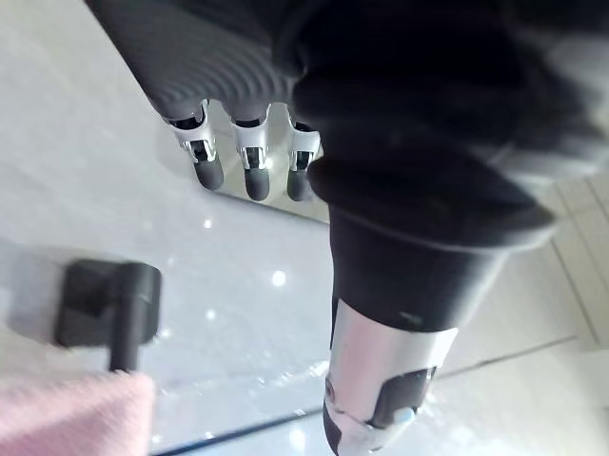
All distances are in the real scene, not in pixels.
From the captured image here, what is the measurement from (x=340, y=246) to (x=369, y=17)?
39mm

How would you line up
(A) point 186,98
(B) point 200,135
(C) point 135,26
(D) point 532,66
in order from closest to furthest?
(D) point 532,66, (C) point 135,26, (A) point 186,98, (B) point 200,135

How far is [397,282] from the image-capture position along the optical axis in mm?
56

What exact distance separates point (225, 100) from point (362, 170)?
53 millimetres

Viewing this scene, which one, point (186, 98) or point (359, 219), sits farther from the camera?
point (186, 98)

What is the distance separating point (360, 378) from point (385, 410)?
0.017m

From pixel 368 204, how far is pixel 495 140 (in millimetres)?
21

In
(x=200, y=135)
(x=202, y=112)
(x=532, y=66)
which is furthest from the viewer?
(x=200, y=135)

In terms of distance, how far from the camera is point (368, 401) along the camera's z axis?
3.63 inches

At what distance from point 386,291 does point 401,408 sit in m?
0.059

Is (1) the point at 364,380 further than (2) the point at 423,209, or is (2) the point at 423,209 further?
(1) the point at 364,380

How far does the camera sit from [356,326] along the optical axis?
0.077 m

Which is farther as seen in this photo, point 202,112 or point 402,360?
point 202,112

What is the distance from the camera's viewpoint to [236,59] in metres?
0.062

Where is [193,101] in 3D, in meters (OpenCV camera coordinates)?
(-0.036, -0.042, 0.088)

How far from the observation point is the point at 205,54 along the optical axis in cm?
6.4

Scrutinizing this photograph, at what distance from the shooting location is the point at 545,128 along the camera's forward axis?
41 millimetres

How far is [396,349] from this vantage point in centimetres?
6.3

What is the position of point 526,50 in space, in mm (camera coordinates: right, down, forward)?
(27, -24, 36)

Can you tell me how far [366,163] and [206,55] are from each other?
0.045 metres

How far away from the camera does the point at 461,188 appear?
0.047 metres

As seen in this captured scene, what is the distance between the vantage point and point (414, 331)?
5.8cm

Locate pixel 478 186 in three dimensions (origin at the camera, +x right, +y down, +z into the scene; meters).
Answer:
(0.027, -0.008, 0.046)
